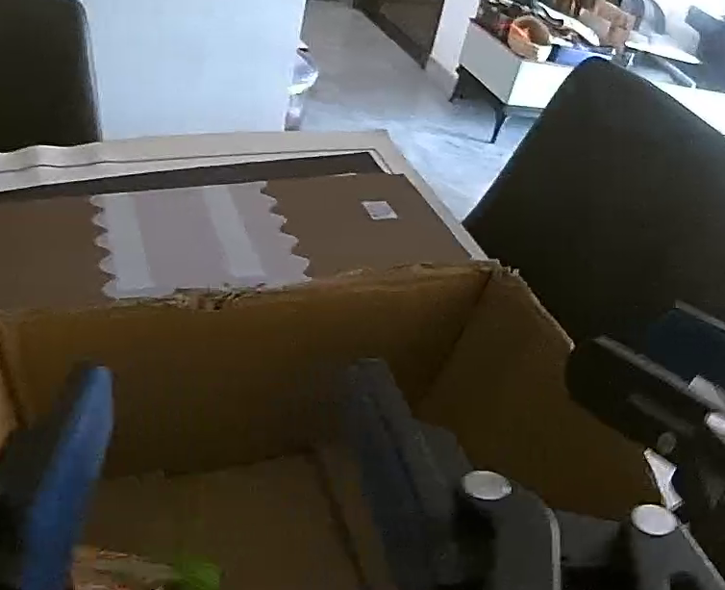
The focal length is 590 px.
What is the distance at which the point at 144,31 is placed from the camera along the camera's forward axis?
1.14 meters

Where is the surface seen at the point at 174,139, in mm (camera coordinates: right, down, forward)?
(-187, -156, 557)

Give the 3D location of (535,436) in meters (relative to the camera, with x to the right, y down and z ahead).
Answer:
(0.085, 0.069, 0.274)

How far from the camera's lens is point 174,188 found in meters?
0.50

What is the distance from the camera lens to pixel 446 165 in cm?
215.7

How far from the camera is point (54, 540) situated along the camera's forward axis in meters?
0.08

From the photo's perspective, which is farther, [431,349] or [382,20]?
[382,20]

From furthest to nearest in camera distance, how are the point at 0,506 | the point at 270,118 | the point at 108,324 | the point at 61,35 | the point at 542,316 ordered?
the point at 270,118 → the point at 61,35 → the point at 542,316 → the point at 108,324 → the point at 0,506

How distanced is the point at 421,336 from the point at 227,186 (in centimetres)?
29.7

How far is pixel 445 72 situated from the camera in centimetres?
259.8

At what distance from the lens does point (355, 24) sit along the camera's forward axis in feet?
10.07

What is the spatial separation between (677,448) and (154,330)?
0.599 feet

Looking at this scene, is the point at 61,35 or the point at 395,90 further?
the point at 395,90

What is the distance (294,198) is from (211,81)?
92.6 cm

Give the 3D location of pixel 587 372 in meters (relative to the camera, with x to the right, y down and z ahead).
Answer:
(0.063, 0.022, 0.154)

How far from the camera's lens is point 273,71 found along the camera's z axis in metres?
1.36

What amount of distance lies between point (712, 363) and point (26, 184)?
513 millimetres

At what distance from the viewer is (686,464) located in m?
0.11

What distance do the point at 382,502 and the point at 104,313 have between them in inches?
5.66

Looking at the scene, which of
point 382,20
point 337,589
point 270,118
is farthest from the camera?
point 382,20

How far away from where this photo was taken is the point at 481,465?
313mm

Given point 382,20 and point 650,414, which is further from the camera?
point 382,20

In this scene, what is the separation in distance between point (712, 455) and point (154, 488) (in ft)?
0.90
